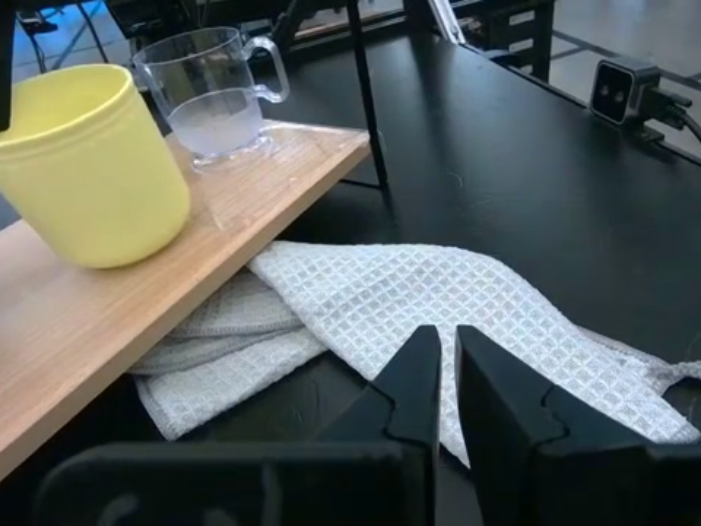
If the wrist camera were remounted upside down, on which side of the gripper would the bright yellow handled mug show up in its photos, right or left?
Right
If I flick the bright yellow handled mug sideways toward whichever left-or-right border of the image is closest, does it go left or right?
Left
